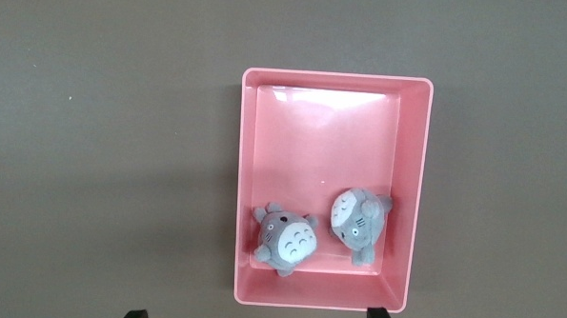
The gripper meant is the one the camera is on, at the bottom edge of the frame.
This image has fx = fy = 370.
The fingertips would draw even with the plush toy at column 287, row 238 after a forward move of 14.2 inches.
Laterally, the pink bin at column 323, row 133 lies away from the gripper tips by 3.1 inches to the right.
Aligning the fingers with the pink bin at column 323, row 133, as seen in the wrist camera, takes a vertical move of 3.3 inches up.
To line up with the plush toy at column 287, row 238, the gripper must shift right.
Moving straight along its axis, the tool tip reaches the level of the pink bin at column 323, row 133 after 16.5 inches.
